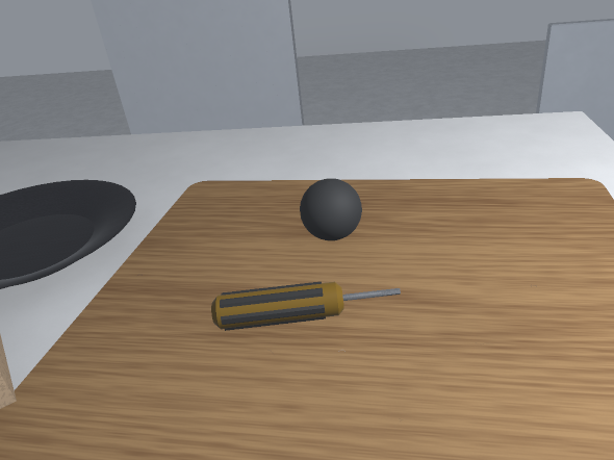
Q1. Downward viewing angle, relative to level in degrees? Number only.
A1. 31

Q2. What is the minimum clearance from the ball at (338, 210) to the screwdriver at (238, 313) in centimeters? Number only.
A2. 5

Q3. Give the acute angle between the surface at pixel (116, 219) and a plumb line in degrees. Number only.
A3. 69

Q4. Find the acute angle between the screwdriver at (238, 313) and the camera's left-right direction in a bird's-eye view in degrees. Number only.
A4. 3

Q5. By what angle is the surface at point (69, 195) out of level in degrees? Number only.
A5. 21

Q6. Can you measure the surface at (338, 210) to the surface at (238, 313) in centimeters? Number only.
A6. 9

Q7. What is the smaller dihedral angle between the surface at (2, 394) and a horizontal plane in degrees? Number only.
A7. 90

